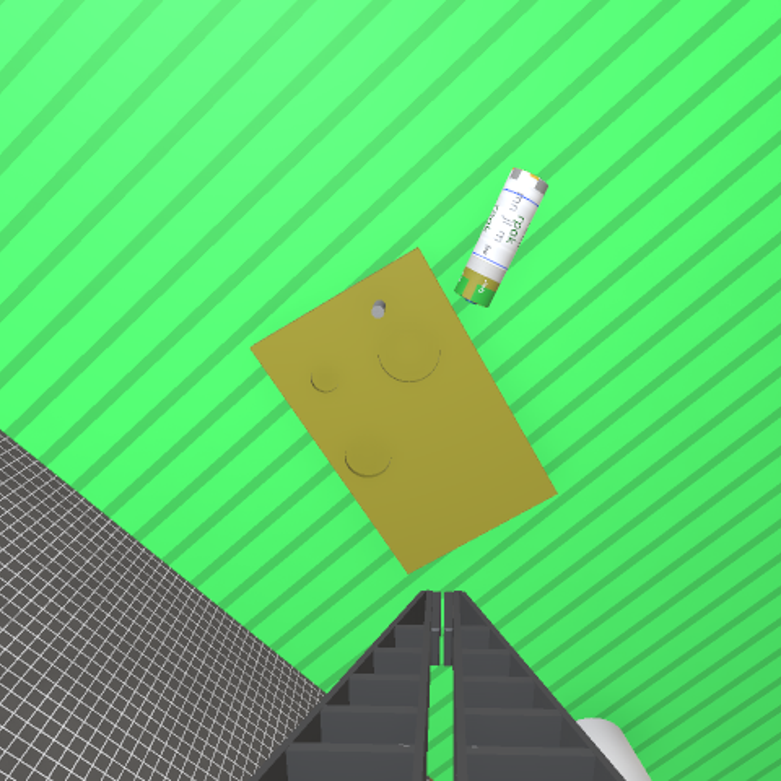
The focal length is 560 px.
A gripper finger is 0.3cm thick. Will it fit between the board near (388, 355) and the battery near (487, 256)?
Yes
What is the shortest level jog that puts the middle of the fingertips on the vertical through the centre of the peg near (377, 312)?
Approx. 6.2cm
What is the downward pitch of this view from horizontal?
Approx. 73 degrees
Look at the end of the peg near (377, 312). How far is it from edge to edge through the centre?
Approx. 0.6cm
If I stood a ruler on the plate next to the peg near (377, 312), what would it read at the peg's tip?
Approx. 2.2cm
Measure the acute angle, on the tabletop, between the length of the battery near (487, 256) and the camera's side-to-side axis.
Approx. 66 degrees
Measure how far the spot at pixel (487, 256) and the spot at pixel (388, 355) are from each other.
Approx. 7.7cm
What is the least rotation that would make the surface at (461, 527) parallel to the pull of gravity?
Approx. 90 degrees
